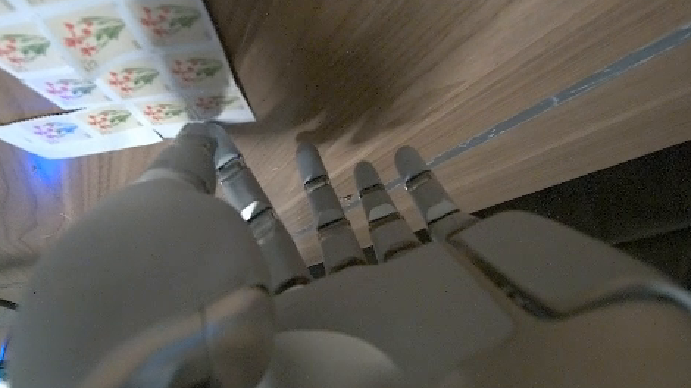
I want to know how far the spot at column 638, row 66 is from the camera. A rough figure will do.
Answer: 0.19 m
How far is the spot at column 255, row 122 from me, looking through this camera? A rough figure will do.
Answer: 0.15 m
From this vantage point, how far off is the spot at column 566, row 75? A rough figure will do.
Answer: 0.18 m
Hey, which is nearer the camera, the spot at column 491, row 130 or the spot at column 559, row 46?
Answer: the spot at column 559, row 46
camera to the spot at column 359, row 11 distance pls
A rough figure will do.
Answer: 0.11 m
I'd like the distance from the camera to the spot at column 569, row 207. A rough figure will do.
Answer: 0.48 m
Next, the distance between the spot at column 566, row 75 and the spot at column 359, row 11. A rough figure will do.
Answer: 0.13 m
